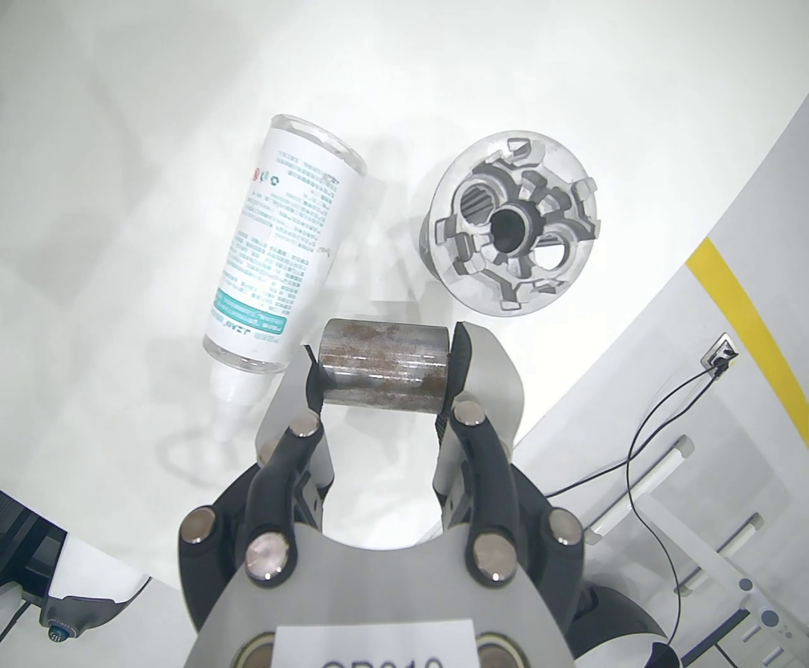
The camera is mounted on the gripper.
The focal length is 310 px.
With one ping from a sonar on the camera, would it pick up the echo off the small white tube located at (684, 446) before the one off the grey cast metal hub located at (515, 193)? No.
After turning this image 90 degrees to the left, is the small white tube located at (684, 446) in the top or bottom half? Top.
Suppose the bottle located at (307, 177) is to be moved into the grey cast metal hub located at (515, 193)'s column of the photo. Is the needed shift toward the right? Yes.
If this photo were rotated 90 degrees clockwise, would the small white tube located at (684, 446) end up nearer the top or bottom? Bottom.
If the small white tube located at (684, 446) and the grey cast metal hub located at (515, 193) swapped places, would the small white tube located at (684, 446) look bigger to the camera afterward? Yes.
Is the short metal cylinder located at (371, 365)'s pixel column index in the image higher than the grey cast metal hub located at (515, 193)'s? No.
